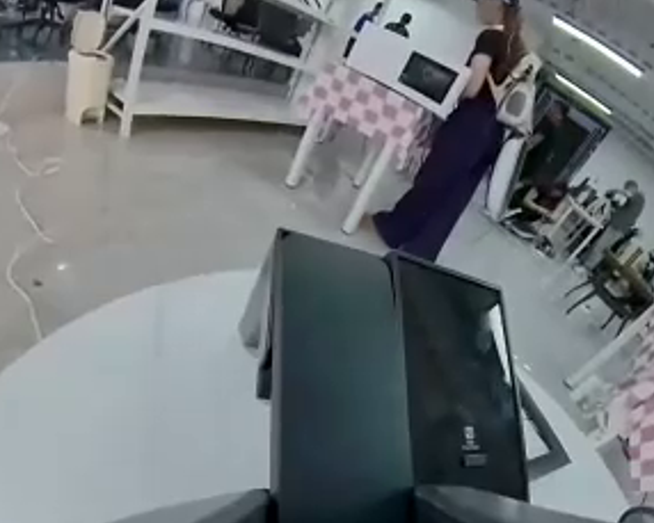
Query: In this picture, how far from the camera is point <60, 190>?
Result: Approximately 4.2 feet.
Query: What's the distance to point <90, 87> from the camera position?
Result: The depth is 5.6 feet.
Query: Who is nearer to the camera, point <188, 28> or point <243, 279>?
Result: Point <243, 279>, I think.
Query: How far does point <46, 131> lie from the point of view of this shot?
Result: Maybe 5.2 feet.
Query: From this vantage point, how far off is point <104, 117>?
Result: I'd say 6.4 feet.
Query: Estimate depth: point <419, 339>.
Result: Depth: 0.4 feet.
